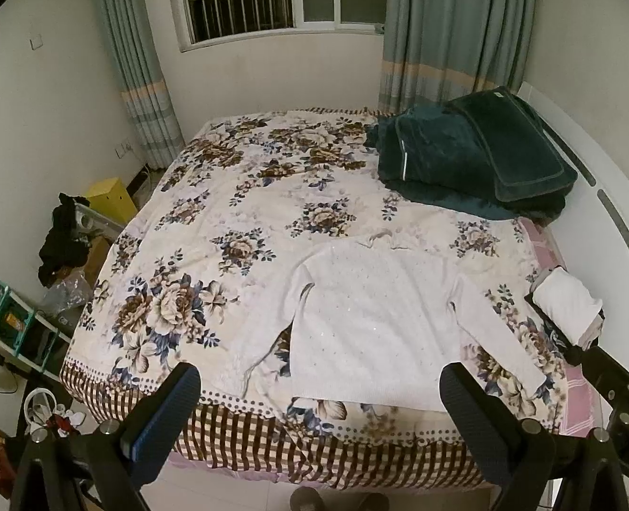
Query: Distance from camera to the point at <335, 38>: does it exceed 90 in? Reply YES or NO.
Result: NO
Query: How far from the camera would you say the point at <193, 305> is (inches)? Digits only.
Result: 35.1
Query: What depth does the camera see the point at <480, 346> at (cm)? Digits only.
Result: 76.3
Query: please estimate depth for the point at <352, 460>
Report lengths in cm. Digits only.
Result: 59.3
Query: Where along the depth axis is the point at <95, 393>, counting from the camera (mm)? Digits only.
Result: 688
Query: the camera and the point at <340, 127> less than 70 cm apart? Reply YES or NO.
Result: NO
